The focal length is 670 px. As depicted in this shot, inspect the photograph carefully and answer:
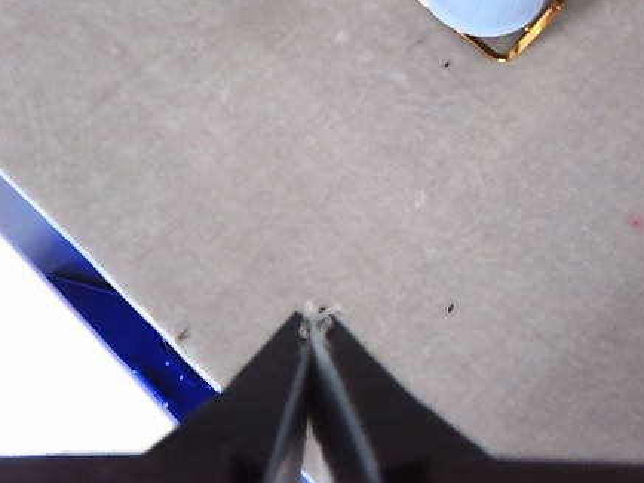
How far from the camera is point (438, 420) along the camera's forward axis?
0.091m

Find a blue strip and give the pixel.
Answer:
[115, 320]

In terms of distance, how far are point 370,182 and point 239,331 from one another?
0.407 ft

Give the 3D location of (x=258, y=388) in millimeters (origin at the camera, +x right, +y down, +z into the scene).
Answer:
(-9, 21, 97)

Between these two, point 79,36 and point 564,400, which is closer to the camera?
point 564,400

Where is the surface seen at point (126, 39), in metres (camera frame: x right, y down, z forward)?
(-0.131, -0.136, 0.441)

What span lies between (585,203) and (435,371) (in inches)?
5.75

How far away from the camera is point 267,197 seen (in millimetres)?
423

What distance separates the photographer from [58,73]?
1.420ft

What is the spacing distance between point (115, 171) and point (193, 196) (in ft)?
0.172

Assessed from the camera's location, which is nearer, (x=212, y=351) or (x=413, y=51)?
(x=212, y=351)

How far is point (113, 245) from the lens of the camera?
1.346ft

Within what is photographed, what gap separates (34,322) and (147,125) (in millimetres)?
138

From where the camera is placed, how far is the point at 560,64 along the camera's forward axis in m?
0.452

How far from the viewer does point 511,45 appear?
1.488 ft

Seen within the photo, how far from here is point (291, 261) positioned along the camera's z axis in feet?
1.361

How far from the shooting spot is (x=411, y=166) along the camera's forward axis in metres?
0.432
